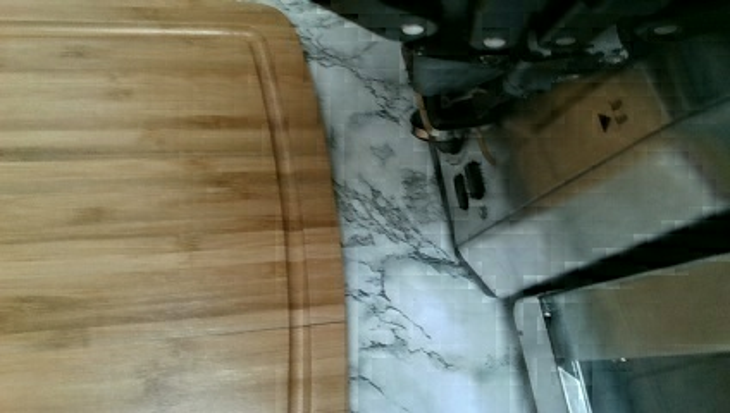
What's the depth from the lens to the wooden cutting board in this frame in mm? 236
